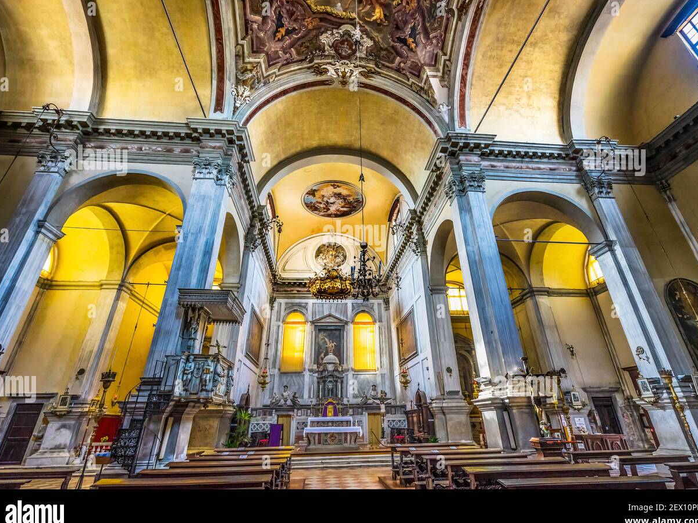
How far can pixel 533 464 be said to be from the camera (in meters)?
3.53

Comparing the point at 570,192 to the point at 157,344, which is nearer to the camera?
the point at 157,344

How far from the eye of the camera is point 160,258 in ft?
42.2

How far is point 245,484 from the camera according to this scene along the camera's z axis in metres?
2.48

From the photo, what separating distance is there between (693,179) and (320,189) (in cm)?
1276

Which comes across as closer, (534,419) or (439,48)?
(534,419)

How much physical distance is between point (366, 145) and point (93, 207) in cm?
959

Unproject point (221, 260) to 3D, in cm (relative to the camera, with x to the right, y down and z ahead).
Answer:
(-391, -3, 994)

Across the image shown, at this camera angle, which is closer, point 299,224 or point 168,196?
point 168,196

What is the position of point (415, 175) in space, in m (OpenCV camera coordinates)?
(2.49, -3.21, 11.86)

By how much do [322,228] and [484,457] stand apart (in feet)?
48.1

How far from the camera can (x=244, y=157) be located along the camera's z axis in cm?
889

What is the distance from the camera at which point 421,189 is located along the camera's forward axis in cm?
1147

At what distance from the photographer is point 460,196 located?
8.23 m

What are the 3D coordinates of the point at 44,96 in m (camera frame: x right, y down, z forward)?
(-7.50, -4.08, 8.05)

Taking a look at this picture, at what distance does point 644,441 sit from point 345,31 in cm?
1545

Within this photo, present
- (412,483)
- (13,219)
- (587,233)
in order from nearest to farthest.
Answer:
(412,483), (13,219), (587,233)

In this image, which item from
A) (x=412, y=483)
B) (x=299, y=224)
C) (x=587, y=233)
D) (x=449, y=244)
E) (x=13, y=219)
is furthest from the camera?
(x=299, y=224)

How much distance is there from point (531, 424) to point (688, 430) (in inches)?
110

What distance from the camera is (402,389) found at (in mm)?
13868

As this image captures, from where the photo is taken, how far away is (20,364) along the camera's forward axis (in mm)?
9519

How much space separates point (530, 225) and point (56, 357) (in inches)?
635

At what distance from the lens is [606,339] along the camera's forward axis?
11.0 m
